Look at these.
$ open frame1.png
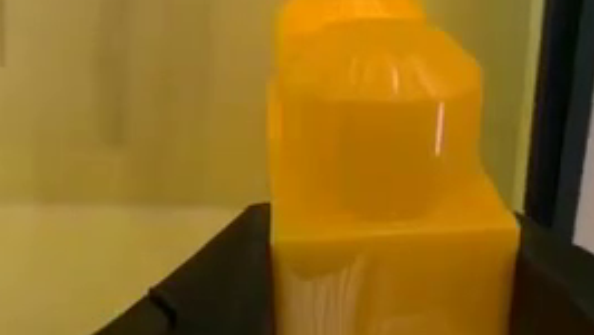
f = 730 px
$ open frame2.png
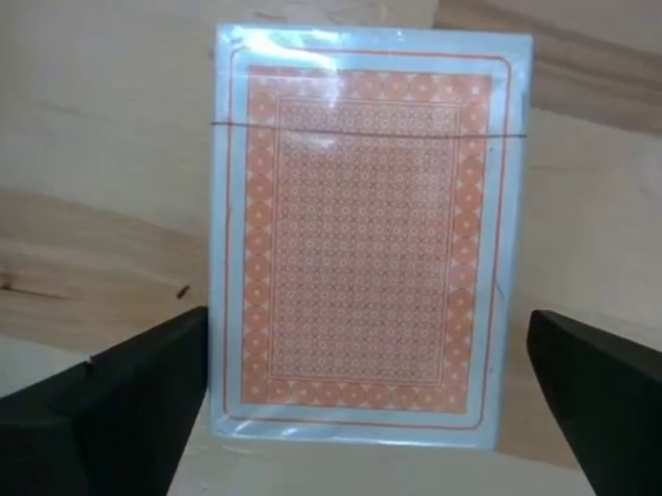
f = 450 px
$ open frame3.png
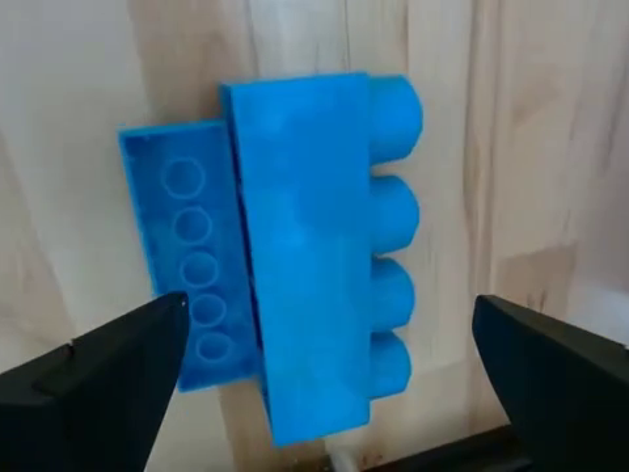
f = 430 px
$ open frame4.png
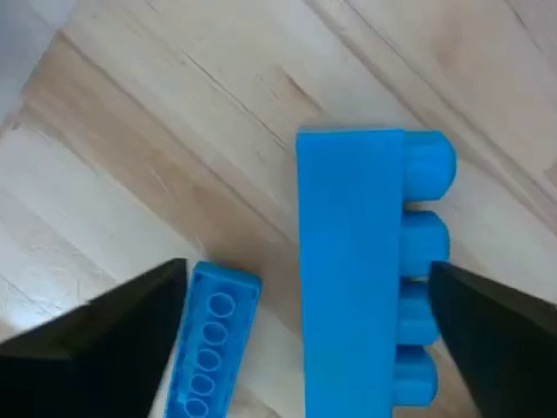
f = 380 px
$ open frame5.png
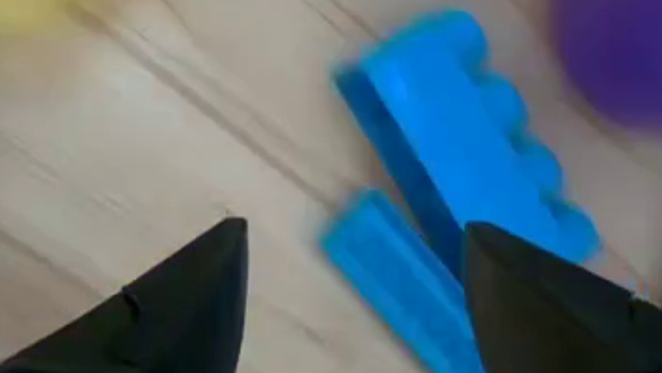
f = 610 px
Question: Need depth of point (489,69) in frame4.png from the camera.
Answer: approx. 14.9 cm

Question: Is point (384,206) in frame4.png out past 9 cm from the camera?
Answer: yep

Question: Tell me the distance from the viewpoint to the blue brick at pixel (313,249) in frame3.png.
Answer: approx. 12.9 cm

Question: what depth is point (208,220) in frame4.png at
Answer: approx. 17.8 cm

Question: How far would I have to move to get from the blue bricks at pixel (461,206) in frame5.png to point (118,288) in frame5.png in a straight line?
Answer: approx. 13.2 cm

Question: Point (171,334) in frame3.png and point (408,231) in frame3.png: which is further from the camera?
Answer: point (408,231) in frame3.png

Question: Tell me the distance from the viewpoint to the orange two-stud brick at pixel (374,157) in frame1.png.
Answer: approx. 8.7 cm

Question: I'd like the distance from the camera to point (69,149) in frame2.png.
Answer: approx. 11.3 cm

